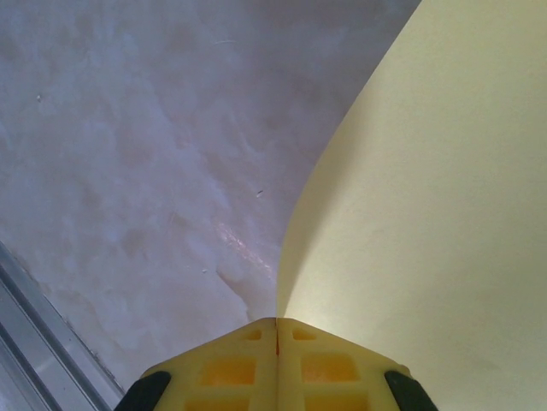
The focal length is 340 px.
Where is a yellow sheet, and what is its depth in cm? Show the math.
Pixel: (414, 253)
Endpoints: (412, 17), (412, 371)
Span in pixels = 371 - 17 = 354 px
Physical span ~ 11.6 cm
Distance from the camera = focal length * physical span / span in pixels = 340 * 11.6 / 354 = 11.1 cm
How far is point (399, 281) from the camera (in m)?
0.11
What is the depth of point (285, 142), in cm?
12.7
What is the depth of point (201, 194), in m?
0.14
